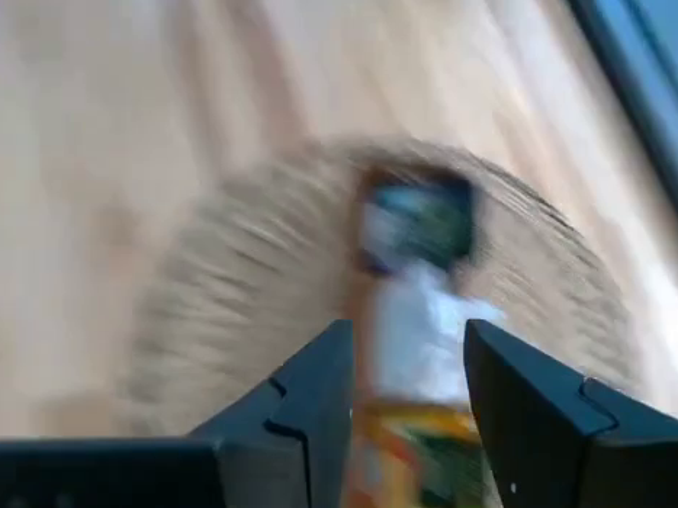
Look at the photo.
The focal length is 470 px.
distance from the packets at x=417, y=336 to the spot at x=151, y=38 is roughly 30.4 centimeters
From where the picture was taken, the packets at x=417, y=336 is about 27.1 centimeters away.
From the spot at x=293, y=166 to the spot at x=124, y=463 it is 34.3 centimeters.
